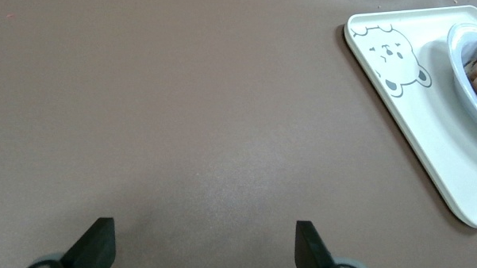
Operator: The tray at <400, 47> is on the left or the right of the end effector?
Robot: right
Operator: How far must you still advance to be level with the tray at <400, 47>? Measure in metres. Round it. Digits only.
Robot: 0.23
